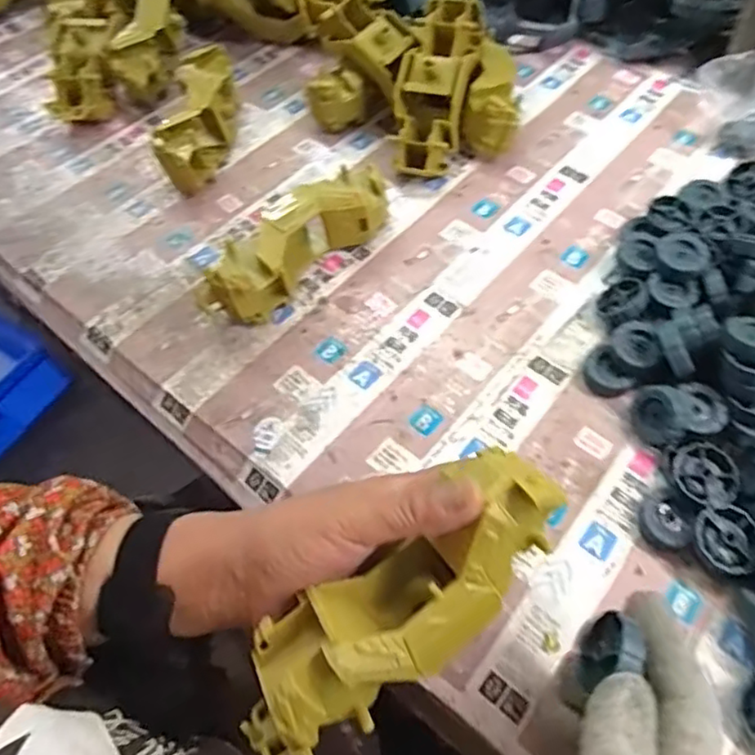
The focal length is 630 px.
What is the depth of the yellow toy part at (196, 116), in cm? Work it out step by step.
Opposite edges: (226, 52), (174, 187)
Physical size ≈ 13.8 cm
Size in pixels = √((226 - 174)² + (187 - 52)²) = 145 px
Depth = focal length × physical size / size in pixels = 630 × 13.8 / 145 = 60.0 cm
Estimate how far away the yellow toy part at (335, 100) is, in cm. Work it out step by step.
Opposite edges: (337, 65), (336, 134)
Physical size ≈ 6.8 cm
Size in pixels = √((337 - 336)² + (134 - 65)²) = 69 px
Depth = focal length × physical size / size in pixels = 630 × 6.8 / 69 = 62.1 cm
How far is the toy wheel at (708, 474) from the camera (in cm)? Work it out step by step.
Opposite edges: (667, 476), (740, 476)
Physical size ≈ 4.6 cm
Size in pixels = 740 - 667 = 73 px
Depth = focal length × physical size / size in pixels = 630 × 4.6 / 73 = 39.7 cm
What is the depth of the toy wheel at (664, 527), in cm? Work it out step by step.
Opposite edges: (663, 494), (663, 552)
Physical size ≈ 3.6 cm
Size in pixels = 552 - 494 = 58 px
Depth = focal length × physical size / size in pixels = 630 × 3.6 / 58 = 39.1 cm
